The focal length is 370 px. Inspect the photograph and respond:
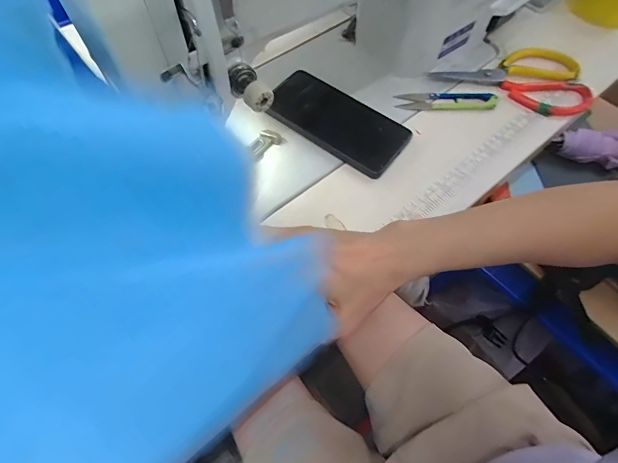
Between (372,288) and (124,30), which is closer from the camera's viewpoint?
(124,30)

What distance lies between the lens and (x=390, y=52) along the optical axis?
1.412 ft

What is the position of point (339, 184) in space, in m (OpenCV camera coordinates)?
(0.033, -0.049, 0.387)

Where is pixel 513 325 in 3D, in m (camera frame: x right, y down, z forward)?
(0.387, 0.179, 0.695)

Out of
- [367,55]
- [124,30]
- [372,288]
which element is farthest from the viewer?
[367,55]

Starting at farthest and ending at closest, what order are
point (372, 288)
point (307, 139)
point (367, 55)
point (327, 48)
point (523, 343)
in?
point (523, 343) → point (327, 48) → point (367, 55) → point (307, 139) → point (372, 288)

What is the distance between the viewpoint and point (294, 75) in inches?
17.37

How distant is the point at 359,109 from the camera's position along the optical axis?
0.419 m

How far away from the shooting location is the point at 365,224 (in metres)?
0.393

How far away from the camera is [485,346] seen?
2.393 feet

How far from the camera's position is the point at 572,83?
462mm

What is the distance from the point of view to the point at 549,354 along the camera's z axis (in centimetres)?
81.0

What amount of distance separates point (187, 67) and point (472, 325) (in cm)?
70.0

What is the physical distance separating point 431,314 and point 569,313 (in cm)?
28.7

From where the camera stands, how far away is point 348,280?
26.4cm

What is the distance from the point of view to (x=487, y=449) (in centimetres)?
41.5

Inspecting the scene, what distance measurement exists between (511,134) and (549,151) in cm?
33.0

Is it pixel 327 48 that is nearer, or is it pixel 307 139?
pixel 307 139

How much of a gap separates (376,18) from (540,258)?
0.298 m

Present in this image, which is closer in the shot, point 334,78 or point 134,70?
point 134,70

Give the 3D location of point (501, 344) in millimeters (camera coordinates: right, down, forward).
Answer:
(373, 219, 711)

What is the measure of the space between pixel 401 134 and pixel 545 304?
38.8 cm

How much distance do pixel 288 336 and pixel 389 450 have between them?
332mm
